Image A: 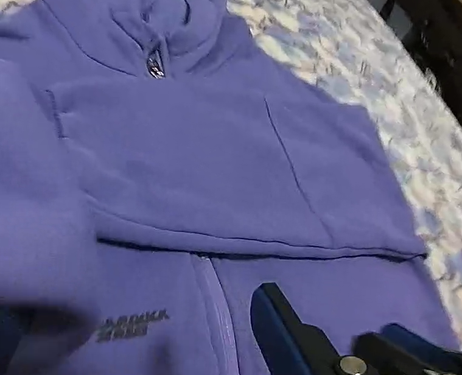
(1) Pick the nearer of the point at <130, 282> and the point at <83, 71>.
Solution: the point at <130, 282>
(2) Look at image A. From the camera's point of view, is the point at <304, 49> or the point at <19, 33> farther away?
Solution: the point at <304, 49>
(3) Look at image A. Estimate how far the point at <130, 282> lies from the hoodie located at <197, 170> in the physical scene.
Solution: 3.8 in
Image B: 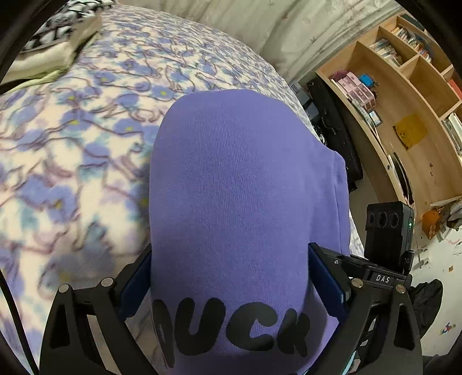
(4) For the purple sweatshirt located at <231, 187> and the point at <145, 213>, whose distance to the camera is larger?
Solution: the point at <145, 213>
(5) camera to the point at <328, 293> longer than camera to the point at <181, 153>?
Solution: no
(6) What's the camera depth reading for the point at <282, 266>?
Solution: 3.4 in
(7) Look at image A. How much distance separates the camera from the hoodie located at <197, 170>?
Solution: 10.1 in
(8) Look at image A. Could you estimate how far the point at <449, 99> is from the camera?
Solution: 39.7 in
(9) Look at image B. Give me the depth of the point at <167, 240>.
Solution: 3.7 in
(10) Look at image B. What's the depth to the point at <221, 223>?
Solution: 3.6 in
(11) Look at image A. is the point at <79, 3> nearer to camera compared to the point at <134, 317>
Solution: no
